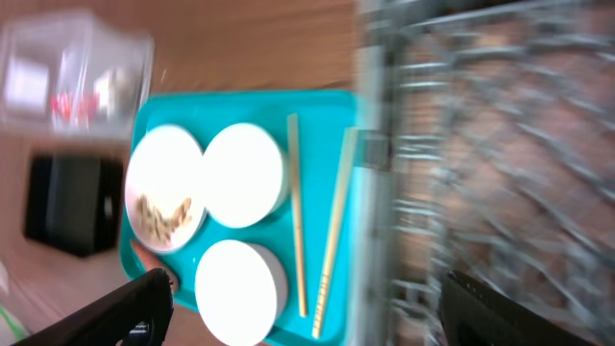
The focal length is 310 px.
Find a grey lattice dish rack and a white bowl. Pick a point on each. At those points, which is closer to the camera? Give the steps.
Grey lattice dish rack: pixel (487, 81), depth: about 28.5 cm
White bowl: pixel (163, 177), depth: about 48.6 cm
Comparison: 28.5 < 48.6
Closer to the camera: grey lattice dish rack
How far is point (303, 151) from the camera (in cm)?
37.7
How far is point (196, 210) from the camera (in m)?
0.448
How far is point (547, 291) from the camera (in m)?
0.251
